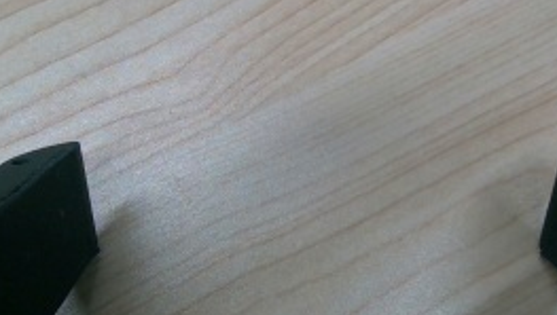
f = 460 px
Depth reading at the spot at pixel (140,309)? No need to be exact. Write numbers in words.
Twelve centimetres.
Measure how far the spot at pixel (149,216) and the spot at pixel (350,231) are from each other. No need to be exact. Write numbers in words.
Six centimetres.
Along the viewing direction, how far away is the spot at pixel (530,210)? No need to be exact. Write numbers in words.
Thirteen centimetres.
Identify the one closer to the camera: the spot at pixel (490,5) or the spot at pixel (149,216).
The spot at pixel (149,216).
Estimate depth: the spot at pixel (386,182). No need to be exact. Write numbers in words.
Thirteen centimetres.
